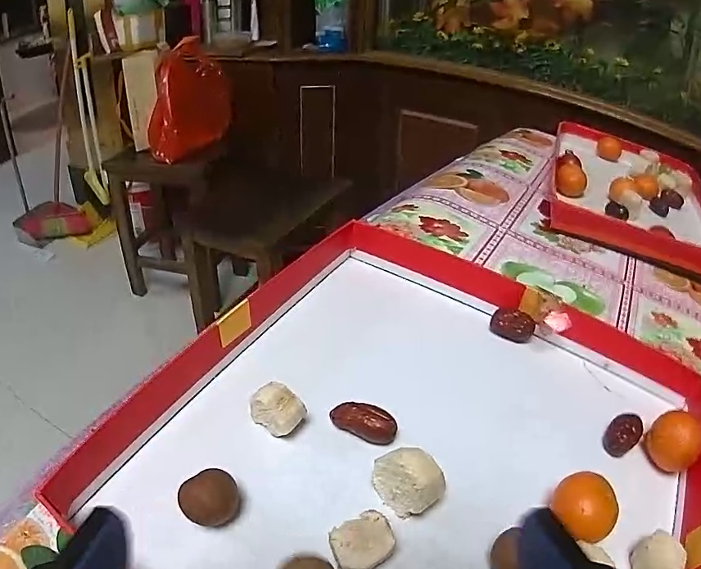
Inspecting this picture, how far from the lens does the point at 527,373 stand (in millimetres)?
280

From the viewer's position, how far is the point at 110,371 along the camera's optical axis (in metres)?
1.312

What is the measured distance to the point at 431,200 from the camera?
0.457 m

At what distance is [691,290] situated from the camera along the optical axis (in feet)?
1.295

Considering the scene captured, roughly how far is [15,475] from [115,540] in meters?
1.267

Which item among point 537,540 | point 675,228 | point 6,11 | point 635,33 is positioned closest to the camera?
point 537,540

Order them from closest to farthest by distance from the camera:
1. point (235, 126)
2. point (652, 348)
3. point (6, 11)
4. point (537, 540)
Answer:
point (537, 540) < point (652, 348) < point (235, 126) < point (6, 11)

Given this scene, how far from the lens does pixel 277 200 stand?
4.001 feet

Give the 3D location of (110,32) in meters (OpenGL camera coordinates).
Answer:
(-0.848, 0.969, -1.548)

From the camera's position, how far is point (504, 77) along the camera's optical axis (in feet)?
3.968

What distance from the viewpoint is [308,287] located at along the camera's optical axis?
0.319 metres

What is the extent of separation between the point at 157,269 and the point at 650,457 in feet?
5.193

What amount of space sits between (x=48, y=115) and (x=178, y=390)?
173.96 inches

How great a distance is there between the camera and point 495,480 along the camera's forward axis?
217 mm

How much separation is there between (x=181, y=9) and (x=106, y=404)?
1284 millimetres

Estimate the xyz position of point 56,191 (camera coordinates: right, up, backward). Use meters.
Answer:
(-1.294, 0.464, -1.967)

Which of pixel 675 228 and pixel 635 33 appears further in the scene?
pixel 635 33

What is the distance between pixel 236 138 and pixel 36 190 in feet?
5.377

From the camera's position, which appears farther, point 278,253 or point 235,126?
point 235,126

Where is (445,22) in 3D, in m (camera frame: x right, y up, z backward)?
(0.270, 0.746, -1.272)

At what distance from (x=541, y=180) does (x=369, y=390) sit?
398mm

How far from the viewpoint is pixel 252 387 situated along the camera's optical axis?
9.91 inches

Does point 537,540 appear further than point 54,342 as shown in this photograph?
No
